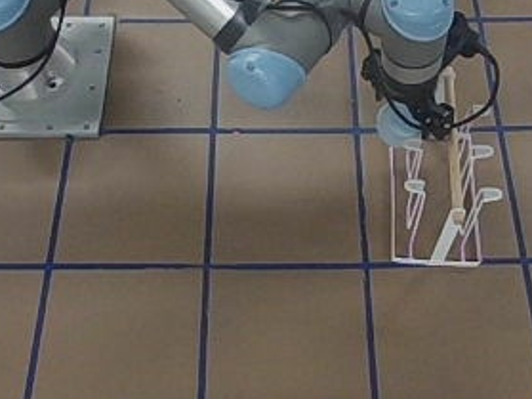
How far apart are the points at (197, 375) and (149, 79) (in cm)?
52.3
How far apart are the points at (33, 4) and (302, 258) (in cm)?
55.5
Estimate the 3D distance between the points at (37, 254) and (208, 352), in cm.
30.7
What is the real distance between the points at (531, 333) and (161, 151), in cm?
63.3
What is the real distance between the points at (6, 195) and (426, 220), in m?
0.664
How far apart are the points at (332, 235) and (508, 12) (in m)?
0.564
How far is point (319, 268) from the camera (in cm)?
105.9
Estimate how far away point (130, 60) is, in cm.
125.8
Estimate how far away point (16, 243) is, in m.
1.083
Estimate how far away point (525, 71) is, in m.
1.235
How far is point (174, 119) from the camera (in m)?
1.191
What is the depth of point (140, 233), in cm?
108.9
